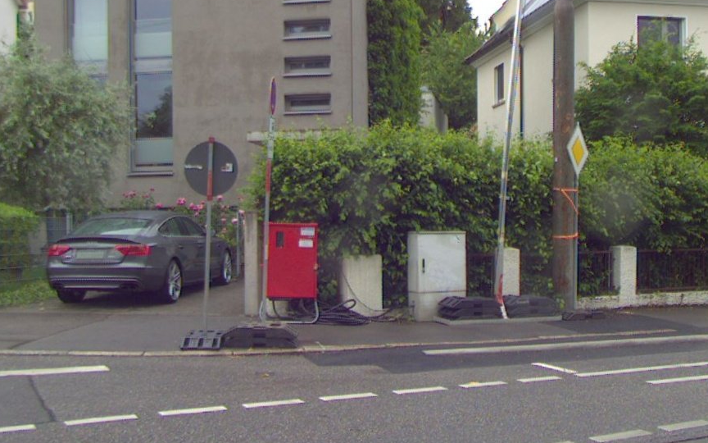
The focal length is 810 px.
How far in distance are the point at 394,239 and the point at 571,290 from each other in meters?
3.30

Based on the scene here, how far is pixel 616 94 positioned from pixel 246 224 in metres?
11.5

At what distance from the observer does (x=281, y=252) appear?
35.1 ft

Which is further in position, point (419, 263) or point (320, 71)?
point (320, 71)

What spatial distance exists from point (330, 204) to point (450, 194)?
1.79m

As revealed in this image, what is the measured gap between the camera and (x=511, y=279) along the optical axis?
12.4 meters

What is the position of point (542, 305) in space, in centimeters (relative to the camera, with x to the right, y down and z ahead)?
(274, 117, 1167)

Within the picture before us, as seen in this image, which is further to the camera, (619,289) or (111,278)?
(619,289)

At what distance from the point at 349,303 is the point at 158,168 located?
370 inches

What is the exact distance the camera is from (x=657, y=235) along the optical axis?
13.7 metres

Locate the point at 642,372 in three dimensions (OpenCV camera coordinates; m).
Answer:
(2.84, 1.42, 7.88)

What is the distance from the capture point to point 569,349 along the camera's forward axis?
9190mm

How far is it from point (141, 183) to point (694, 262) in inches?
482

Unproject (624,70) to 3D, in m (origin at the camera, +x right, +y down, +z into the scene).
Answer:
(6.35, -3.40, 18.82)

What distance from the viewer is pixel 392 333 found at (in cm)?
965

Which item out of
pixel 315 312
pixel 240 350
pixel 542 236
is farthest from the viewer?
pixel 542 236

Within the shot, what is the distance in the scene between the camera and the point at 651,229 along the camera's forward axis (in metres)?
13.8

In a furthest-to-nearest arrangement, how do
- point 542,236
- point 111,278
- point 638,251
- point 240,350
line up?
point 638,251
point 542,236
point 111,278
point 240,350

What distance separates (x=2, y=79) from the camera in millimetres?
14609

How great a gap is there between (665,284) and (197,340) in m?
9.01

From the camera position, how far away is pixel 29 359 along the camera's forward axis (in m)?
7.91

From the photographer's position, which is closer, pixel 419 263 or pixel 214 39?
pixel 419 263

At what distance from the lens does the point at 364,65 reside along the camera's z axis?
813 inches
